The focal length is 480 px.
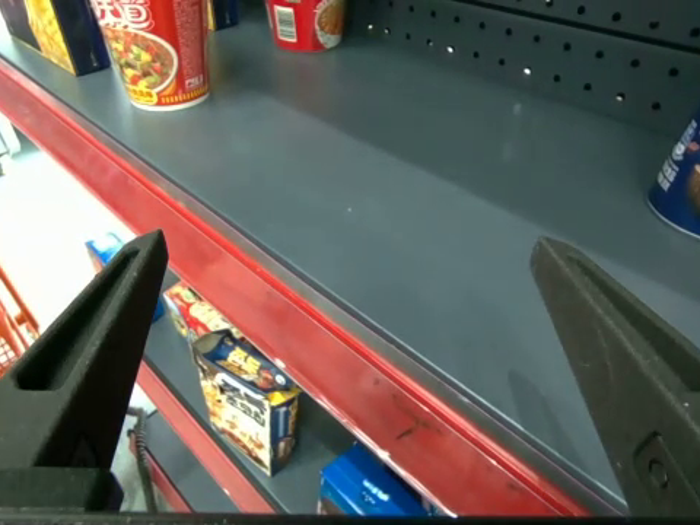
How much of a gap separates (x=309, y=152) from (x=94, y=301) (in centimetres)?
26.7

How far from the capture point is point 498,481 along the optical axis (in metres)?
0.209

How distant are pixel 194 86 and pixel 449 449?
32.4cm

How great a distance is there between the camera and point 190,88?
0.377 metres

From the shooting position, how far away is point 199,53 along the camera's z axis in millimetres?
365

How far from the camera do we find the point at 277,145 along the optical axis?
1.147 feet

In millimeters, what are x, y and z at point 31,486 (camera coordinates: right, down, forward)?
(-41, 29, 60)

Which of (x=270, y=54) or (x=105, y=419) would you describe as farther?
(x=270, y=54)

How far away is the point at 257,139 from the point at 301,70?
131mm

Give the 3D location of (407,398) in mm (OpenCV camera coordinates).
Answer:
(27, 63, 228)

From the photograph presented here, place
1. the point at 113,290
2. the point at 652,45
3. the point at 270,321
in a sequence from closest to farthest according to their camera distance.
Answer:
1. the point at 113,290
2. the point at 270,321
3. the point at 652,45

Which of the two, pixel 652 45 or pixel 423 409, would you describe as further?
pixel 652 45

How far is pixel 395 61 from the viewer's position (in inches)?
18.33

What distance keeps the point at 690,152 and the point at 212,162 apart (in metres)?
0.290

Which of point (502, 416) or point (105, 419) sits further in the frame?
point (502, 416)

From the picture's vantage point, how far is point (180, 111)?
0.383m

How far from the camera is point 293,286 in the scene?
26.0 centimetres

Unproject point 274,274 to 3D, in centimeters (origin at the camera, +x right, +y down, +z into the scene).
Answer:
(-4.2, 0.7, 26.7)

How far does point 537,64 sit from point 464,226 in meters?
0.212

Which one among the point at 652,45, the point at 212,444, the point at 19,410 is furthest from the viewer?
the point at 212,444

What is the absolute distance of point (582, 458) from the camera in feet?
0.655

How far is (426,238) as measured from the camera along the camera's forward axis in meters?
0.284

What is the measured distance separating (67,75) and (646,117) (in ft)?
1.627
